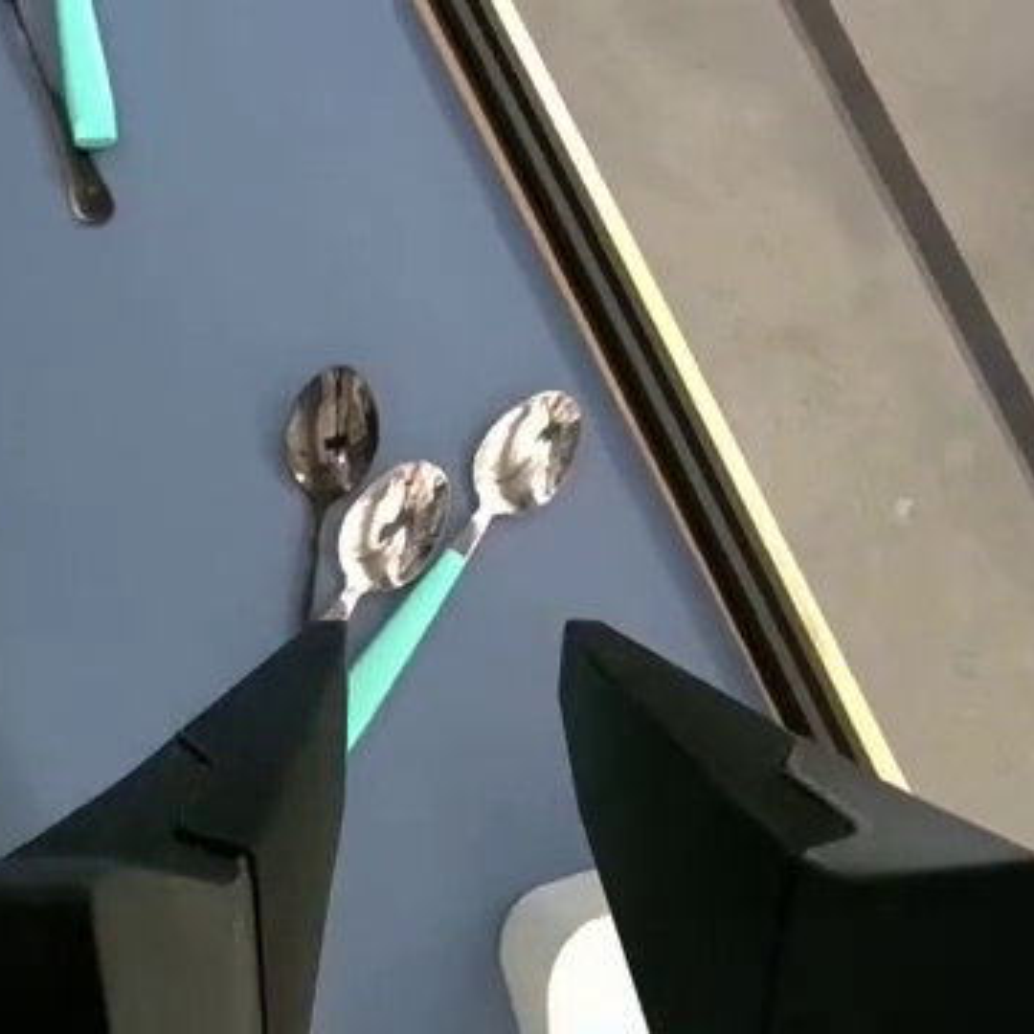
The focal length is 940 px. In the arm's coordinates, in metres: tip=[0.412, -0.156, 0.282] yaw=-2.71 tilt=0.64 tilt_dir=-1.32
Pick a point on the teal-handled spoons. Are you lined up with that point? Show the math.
Teal-handled spoons: at (409, 547)
Spot straight below the gripper: (318, 746)
Offset right in the picture ≈ 0.035 m
Offset up in the picture ≈ 0.080 m
Picture right, in the arm's axes = (cos(yaw), sin(yaw)) = (cos(-2.71), sin(-2.71)) = (-0.908, -0.418)
Picture up, in the arm's axes = (-sin(yaw), cos(yaw)) = (0.418, -0.908)
Move = offset right × picture right + offset up × picture up = 0.035 × (-0.908, -0.418) + 0.080 × (0.418, -0.908) = (0.002, -0.087) m
Target = tip + move = (0.412, -0.156) + (0.002, -0.087) = (0.414, -0.243) m
Length of the move = √(0.002² + (-0.087)²) = 0.087 m
Lined up (within 0.02 m)? 0.087 ≥ 0.02, so no
